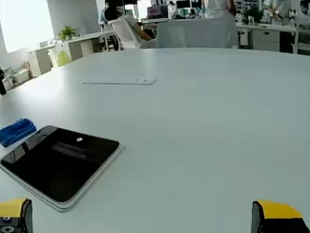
The camera sees the cloth located at <15, 132> at a depth of 0.4 m.
The camera sees the point at <71, 33> at a depth of 3.7 m.
The camera sees the point at <150, 180> at a depth of 0.3 m.
The camera sees the point at <193, 95> at a depth of 0.5 m.
The camera sees the point at <241, 35> at a depth of 2.5 m.
